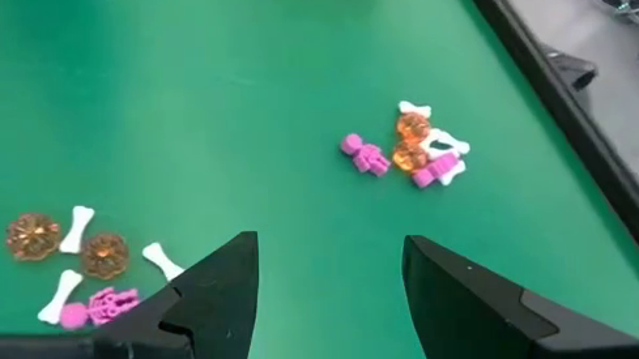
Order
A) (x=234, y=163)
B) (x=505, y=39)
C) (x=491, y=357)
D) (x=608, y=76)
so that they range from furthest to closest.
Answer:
(x=608, y=76) > (x=505, y=39) > (x=234, y=163) > (x=491, y=357)

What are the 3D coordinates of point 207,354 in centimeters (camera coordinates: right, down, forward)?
(-1.7, 2.7, 6.5)

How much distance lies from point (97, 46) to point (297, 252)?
18.5 cm

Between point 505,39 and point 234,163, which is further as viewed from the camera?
point 505,39

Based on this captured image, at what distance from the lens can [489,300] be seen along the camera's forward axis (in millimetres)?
72

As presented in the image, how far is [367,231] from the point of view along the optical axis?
27.3cm

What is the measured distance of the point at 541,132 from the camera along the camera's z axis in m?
0.372

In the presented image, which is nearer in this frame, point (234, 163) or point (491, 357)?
point (491, 357)

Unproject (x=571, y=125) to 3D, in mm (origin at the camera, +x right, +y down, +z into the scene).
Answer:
(217, -46, 377)

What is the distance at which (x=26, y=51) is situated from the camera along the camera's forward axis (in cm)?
24.9

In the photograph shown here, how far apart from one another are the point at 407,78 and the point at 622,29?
2417mm

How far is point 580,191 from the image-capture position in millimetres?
355

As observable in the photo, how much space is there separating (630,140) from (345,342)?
6.529ft

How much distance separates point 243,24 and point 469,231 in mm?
222

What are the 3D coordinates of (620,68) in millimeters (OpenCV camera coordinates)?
(1368, -507, 1998)

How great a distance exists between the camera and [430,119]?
1.102 feet

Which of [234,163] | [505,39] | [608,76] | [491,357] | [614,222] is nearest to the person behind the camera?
[491,357]

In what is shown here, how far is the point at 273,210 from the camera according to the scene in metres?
0.258

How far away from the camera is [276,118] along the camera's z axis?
0.289 m

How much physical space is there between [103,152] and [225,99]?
0.276 ft

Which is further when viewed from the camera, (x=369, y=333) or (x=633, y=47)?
(x=633, y=47)

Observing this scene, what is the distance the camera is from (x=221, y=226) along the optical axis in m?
0.243

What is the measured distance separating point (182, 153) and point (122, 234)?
6.0 cm
